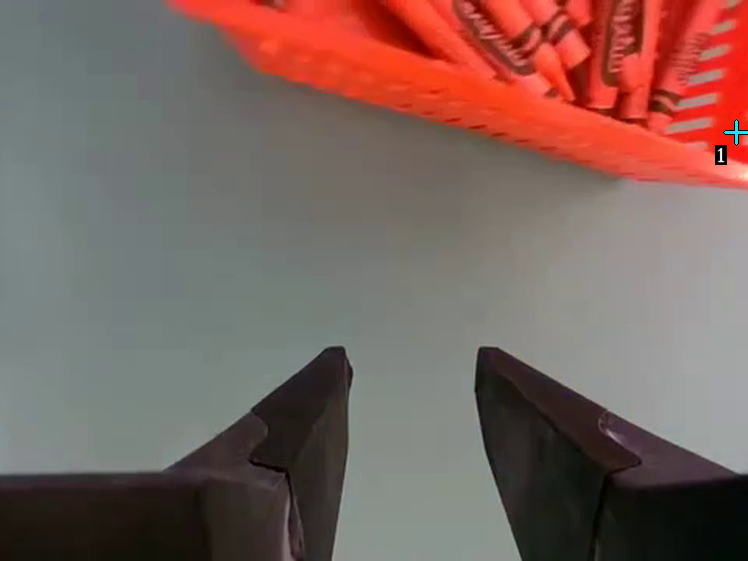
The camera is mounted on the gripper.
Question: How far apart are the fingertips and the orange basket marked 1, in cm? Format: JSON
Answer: {"estimate_cm": 11.6}

